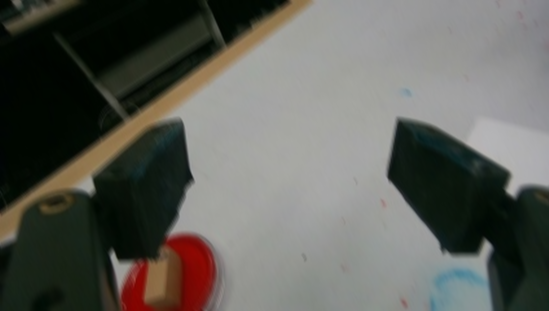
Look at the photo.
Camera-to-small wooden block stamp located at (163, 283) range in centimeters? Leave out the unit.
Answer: 18.4
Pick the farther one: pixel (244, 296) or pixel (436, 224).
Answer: pixel (244, 296)
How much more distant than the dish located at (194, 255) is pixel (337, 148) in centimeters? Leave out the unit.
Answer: 5.1
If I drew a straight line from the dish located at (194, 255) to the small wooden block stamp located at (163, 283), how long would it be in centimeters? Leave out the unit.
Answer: 3.7
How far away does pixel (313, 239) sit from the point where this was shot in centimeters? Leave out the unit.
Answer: 21.5
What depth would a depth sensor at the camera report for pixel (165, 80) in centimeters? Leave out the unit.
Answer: 163.4
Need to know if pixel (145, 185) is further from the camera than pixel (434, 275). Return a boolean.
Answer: false
